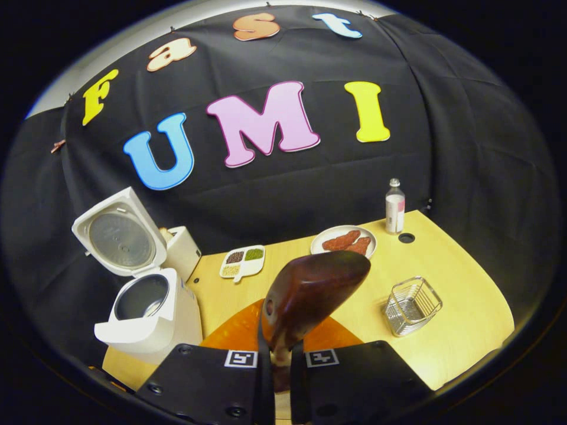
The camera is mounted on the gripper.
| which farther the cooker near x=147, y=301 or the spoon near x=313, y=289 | the cooker |
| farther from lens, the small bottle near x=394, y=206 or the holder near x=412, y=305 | the small bottle |
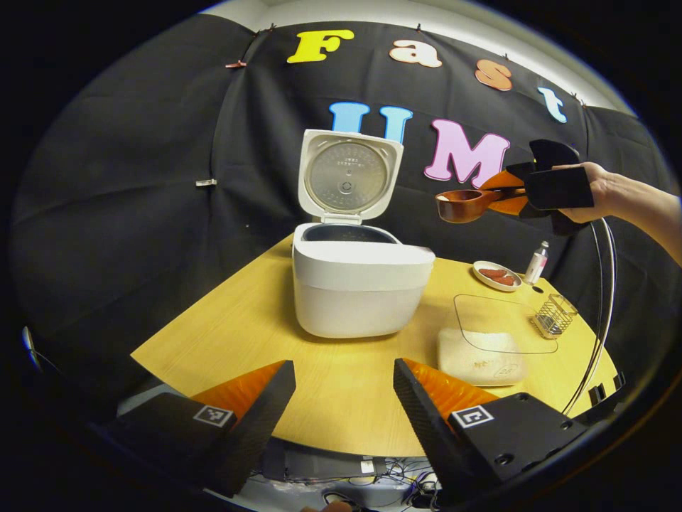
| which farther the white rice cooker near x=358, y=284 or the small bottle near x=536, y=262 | the small bottle |
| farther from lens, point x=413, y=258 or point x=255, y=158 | point x=255, y=158 |
